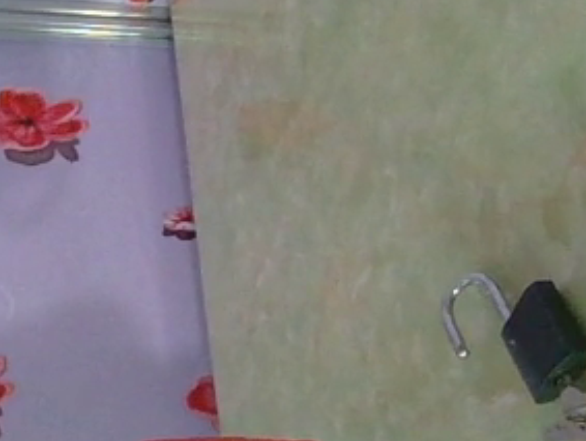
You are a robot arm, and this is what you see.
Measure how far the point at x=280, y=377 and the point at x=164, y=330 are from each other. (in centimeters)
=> About 27.1 cm
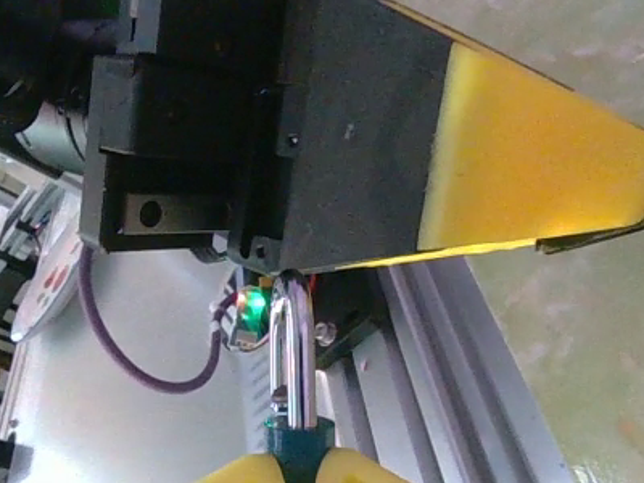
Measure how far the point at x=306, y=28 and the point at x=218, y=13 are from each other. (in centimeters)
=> About 1.8 cm
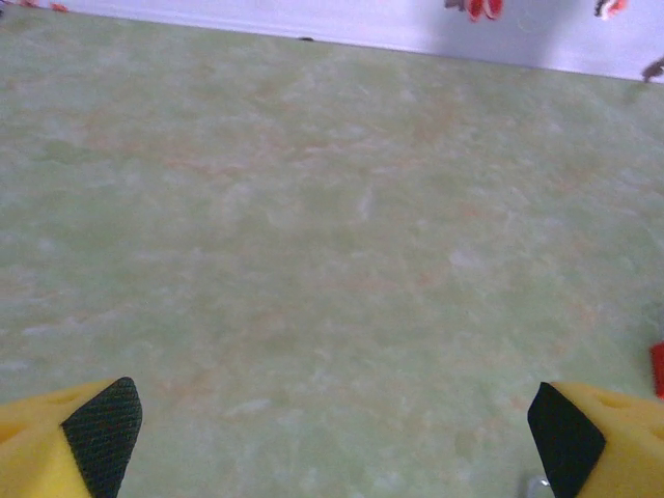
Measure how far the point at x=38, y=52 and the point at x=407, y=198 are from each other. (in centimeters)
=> About 41.6 cm
